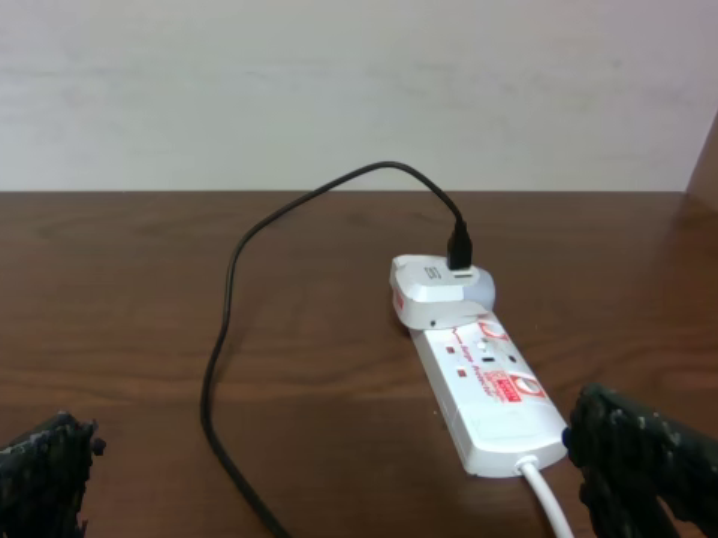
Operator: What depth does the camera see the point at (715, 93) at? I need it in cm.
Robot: 63.1 centimetres
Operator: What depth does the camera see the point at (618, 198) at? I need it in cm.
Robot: 66.4 centimetres
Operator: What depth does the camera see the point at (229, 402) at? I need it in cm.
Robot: 30.6 centimetres
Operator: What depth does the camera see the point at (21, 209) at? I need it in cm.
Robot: 49.8 centimetres
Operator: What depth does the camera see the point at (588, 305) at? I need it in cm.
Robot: 44.2 centimetres
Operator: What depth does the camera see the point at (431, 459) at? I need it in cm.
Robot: 28.7 centimetres
